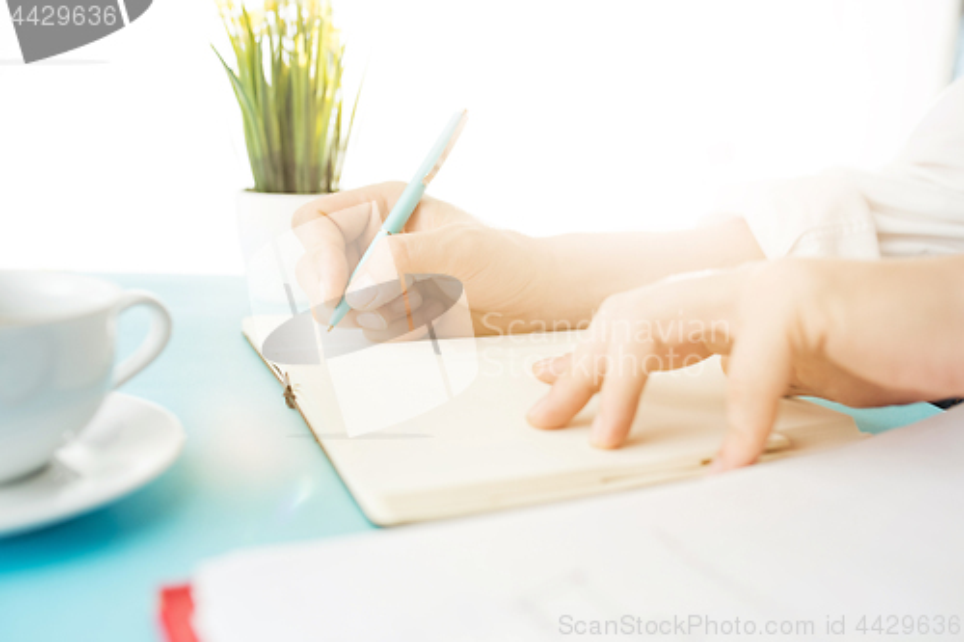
> Width of the cup handle please. Measure in cm. Leave out the unit.
2.4
> Determine whether the blue pen at x=409, y=199 is narrower than 2.7 cm. True or false?
True.
> Which of the cup handle and the blue pen at x=409, y=199 is the camera farther from?
blue pen
> What is the true length of the blue pen at x=409, y=199, not its size in pixels in cm? Leave out the unit.
15.5
> Roughly how long would you say the white ceramic pot at x=270, y=253 is in cm? Leave out the unit.
9.6
> What's the distance to the white ceramic pot at x=270, y=253 from the camera position in cm? Leave out the unit.
62.8
